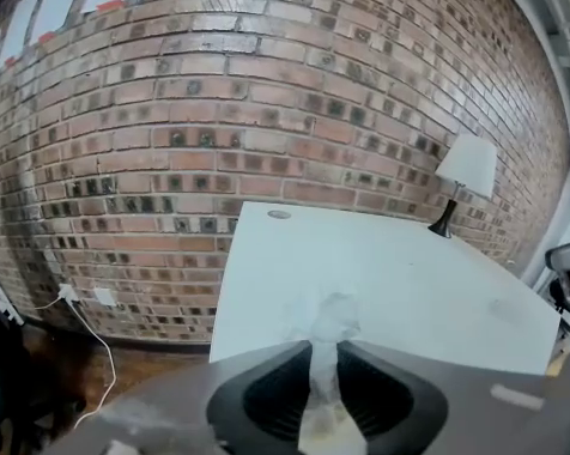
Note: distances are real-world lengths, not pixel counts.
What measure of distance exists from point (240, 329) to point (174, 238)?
1.625ft

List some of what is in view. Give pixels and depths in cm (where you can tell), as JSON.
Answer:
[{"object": "white-shaded lamp", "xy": [467, 171], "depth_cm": 38.0}, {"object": "brick wall", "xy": [265, 82]}, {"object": "tissue", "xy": [331, 327]}]

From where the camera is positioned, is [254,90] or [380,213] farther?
[380,213]

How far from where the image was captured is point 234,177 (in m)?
0.497

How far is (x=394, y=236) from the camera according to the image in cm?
42.2

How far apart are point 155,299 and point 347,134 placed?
0.886 metres

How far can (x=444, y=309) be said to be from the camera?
0.596 feet

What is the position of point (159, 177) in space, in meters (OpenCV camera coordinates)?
(-0.347, -0.142, 0.468)

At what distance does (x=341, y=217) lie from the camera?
49.8cm

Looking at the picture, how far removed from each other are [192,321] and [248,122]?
0.763 meters

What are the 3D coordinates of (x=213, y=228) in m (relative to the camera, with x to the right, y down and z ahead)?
(-0.215, -0.001, 0.546)

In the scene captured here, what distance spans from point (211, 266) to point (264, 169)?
0.358m

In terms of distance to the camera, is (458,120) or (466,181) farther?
(458,120)

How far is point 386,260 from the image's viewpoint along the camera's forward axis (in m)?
0.298

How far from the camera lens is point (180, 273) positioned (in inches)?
23.32

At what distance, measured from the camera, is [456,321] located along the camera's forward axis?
15.8cm

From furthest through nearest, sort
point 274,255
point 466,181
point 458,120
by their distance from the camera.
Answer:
point 458,120 > point 466,181 > point 274,255

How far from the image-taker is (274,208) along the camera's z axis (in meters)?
0.488
